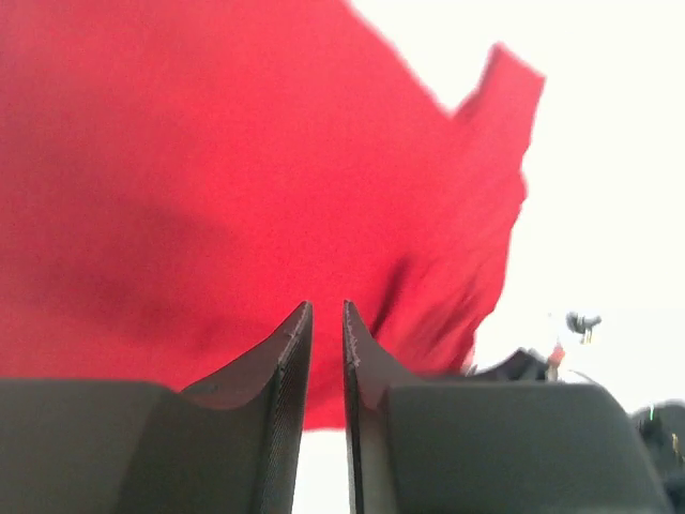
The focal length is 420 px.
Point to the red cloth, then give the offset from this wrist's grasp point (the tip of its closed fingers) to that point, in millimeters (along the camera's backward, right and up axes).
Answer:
[215, 161], offset (-114, -74, 79)

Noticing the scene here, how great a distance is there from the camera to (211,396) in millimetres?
70

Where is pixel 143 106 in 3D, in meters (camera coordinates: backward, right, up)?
(-0.232, -0.110, 0.086)

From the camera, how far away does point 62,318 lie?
0.234 metres

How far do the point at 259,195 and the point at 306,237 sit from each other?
5.1 cm

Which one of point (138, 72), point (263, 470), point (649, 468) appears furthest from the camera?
point (138, 72)

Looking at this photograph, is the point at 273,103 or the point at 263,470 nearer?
the point at 263,470

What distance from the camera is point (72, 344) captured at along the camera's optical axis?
241mm

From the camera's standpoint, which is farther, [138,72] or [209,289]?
[209,289]

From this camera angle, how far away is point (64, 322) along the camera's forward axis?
235 mm

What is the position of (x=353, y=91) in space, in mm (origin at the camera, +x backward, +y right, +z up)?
(-308, 8, 124)

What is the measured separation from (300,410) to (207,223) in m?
0.180

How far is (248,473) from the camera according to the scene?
0.201ft

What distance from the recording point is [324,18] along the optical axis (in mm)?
279

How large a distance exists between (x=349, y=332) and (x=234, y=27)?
0.712 feet

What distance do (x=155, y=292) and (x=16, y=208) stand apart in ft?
0.280

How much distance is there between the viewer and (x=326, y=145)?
308 mm

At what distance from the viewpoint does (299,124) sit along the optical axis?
11.44 inches
